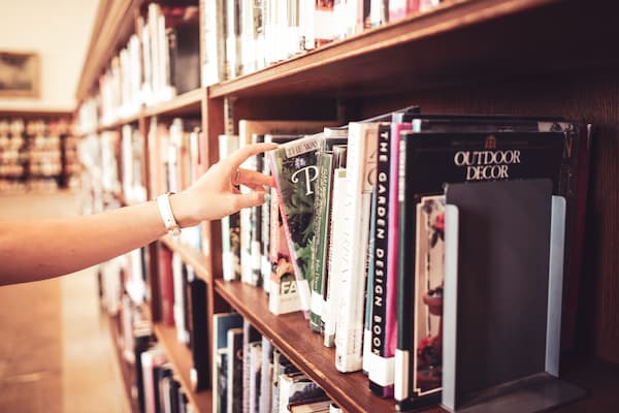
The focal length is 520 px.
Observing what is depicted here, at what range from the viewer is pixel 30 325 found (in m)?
3.84

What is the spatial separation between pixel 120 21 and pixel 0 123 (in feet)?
23.9

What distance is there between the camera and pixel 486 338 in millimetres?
624

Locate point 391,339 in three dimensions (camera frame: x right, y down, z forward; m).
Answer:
(0.10, 0.16, 0.64)

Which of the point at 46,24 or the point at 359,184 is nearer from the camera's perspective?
the point at 359,184

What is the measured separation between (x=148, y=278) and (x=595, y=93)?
1804 millimetres

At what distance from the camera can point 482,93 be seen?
958 mm

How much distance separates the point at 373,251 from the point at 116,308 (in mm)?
3200

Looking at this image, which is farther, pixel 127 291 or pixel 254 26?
pixel 127 291

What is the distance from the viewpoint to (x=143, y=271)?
7.64ft

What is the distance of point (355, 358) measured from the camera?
73 centimetres

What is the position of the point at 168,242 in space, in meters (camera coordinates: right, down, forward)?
(-0.48, 0.12, 1.77)

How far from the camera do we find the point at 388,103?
1.23 m

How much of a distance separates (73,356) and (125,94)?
1746 mm

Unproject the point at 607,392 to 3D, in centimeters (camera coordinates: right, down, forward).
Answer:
(39, 24, 67)

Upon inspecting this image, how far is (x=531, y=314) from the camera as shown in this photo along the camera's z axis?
2.20 feet

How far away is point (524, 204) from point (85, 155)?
218 inches

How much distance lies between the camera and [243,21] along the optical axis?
1062 millimetres

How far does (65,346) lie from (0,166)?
595 cm

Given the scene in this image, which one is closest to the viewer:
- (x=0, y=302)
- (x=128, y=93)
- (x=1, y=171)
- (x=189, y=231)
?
(x=189, y=231)

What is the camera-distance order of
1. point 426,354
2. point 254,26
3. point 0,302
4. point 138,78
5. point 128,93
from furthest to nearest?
point 0,302 → point 128,93 → point 138,78 → point 254,26 → point 426,354

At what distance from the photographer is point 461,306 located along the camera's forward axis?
60 centimetres
